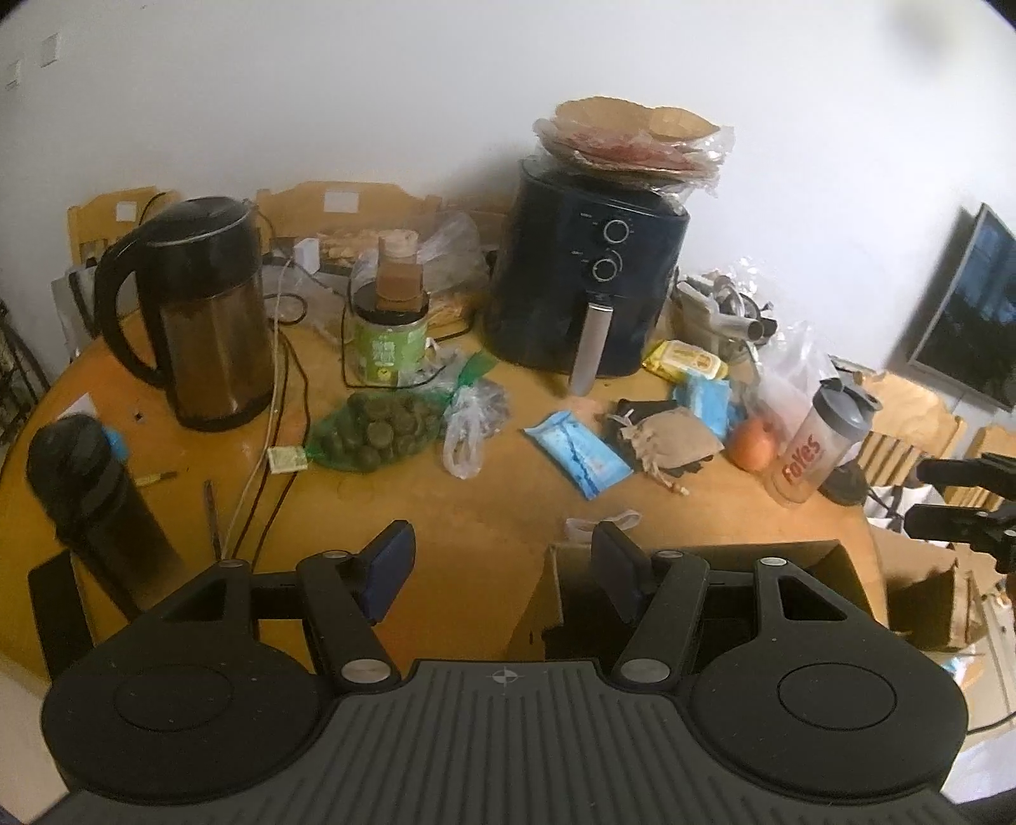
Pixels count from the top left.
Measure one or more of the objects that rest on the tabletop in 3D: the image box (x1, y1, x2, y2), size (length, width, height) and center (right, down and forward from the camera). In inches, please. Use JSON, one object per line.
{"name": "green mesh bag", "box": [305, 352, 496, 473], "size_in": [8.8, 3.1, 1.9], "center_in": [-4.4, 0.6, 20.3]}

